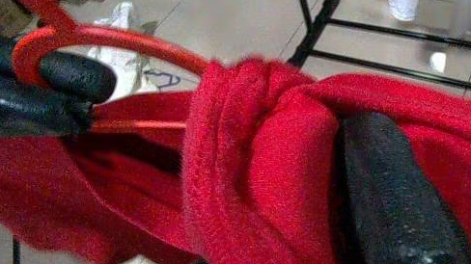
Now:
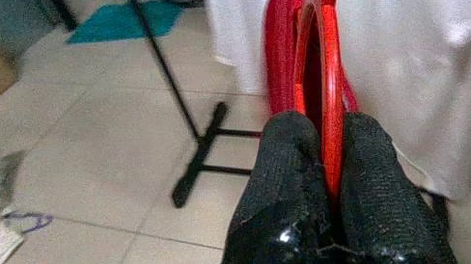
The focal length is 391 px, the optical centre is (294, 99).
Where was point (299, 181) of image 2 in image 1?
on the gripper
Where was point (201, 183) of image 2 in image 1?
[309, 66]
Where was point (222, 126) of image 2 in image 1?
[332, 16]
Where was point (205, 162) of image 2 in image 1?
[313, 47]
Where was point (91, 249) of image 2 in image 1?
hidden
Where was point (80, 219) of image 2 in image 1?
hidden
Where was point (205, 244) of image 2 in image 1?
hidden
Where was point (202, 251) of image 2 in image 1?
hidden
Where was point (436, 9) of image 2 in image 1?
out of view
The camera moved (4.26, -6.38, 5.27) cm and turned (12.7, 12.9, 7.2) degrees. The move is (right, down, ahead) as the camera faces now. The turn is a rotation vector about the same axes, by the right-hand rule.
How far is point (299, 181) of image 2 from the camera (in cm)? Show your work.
Same point in image 1: it moves with the camera, so can't triangulate
Depth ≈ 6.4 cm
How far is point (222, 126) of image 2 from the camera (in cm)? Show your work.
Same point in image 1: (332, 16)
Lens distortion: small
With the camera's turn undone = (332, 16) rotated by (-12.7, -12.9, -7.2) degrees = (238, 105)
Disparity in y = 105 - 126 = -21 px
Pixels from centre = 105 - 99 = 6 px
Depth = (focal length · move down - pixels from centre · move ahead) / disparity = (391 · (-6.38) - 6 · 5.27) / (-21) = (-2494.58 - 31.62) / (-21) = -2526.2 / (-21) = 120.3 cm
